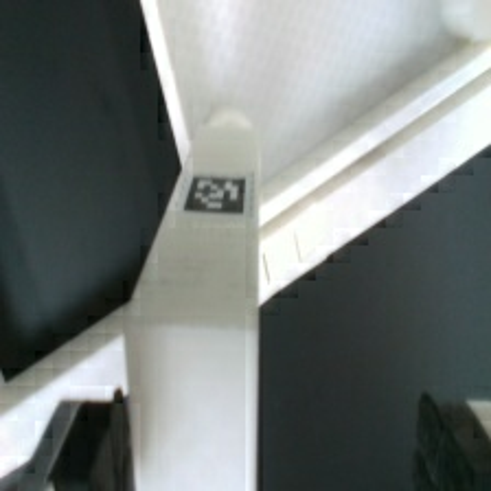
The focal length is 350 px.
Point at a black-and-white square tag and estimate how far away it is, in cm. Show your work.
Location: (213, 196)
Edge pixels: (189, 193), (244, 193)
Span in pixels = 244 - 189 = 55 px
Actual span ≈ 2.0 cm
Depth = focal length * actual span / span in pixels = 350 * 2.0 / 55 = 12.7 cm
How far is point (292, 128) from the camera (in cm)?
21.9
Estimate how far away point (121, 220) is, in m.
0.21
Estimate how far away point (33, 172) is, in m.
0.20
